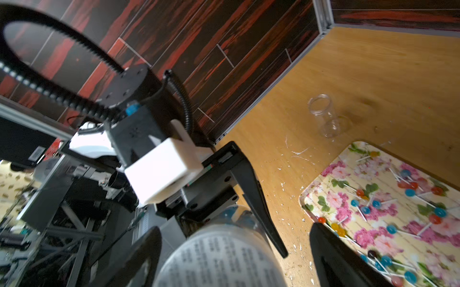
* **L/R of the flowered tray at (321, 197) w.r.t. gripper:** right
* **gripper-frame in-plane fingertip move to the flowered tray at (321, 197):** right by 0.216 metres, down by 0.204 metres
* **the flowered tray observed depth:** 0.396 metres
